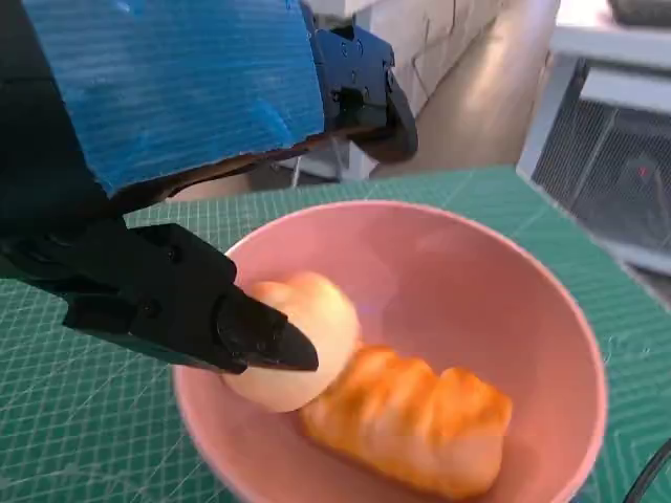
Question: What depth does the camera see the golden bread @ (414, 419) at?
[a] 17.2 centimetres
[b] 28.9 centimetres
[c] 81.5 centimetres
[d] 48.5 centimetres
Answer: a

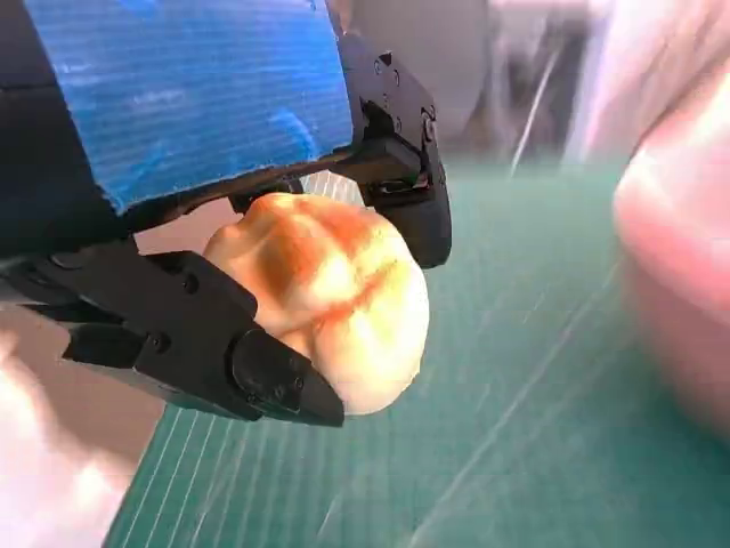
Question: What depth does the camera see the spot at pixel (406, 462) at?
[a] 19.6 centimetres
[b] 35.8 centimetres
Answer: a

